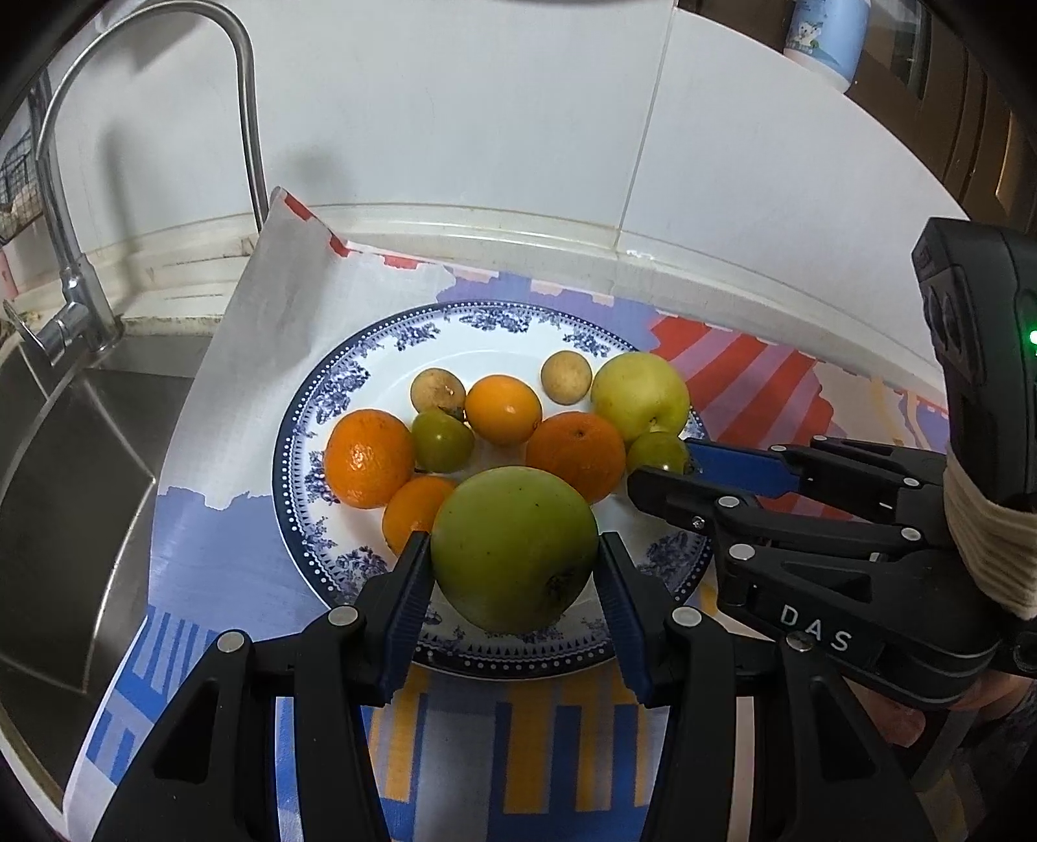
Q1. narrower than 8cm, the large green fruit seen at (512,536)?
[A] No [B] Yes
A1. [B] Yes

Q2. what's the real distance the large green fruit seen at (512,536) to the blue-patterned white plate seen at (336,545)
[A] 8.6cm [B] 14.6cm
A2. [A] 8.6cm

Q3. Looking at this photo, is the large green fruit seen at (512,536) or the blue-patterned white plate farther from where the picture was taken?
[A] the large green fruit [B] the blue-patterned white plate
A3. [B] the blue-patterned white plate

